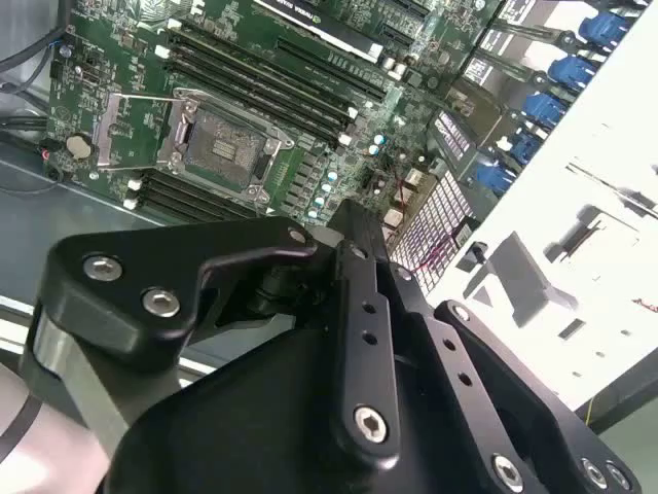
Pixel (588, 387) and the socket at (221, 143): which is further from the camera?
=> Pixel (588, 387)
Pixel (283, 195) and pixel (209, 267): which is further from the camera?
=> Pixel (283, 195)
Pixel (134, 219) and pixel (283, 45): which is further from the camera?
=> Pixel (134, 219)
Compute the depth of pixel (294, 53) in camera coordinates. Report lengths in inches.
=> Approximately 12.0 inches
What's the distance between the socket at (221, 143) and pixel (283, 195) in inches?
=> Approximately 2.7 inches
How far do you reckon pixel (134, 219) is from pixel (588, 387) in inches?
=> Approximately 22.4 inches
From the camera, how far is pixel (47, 193) in inches?
=> Approximately 13.6 inches
how far apart pixel (47, 193) and pixel (209, 267)
Report lengths in inches.
=> Approximately 13.3 inches
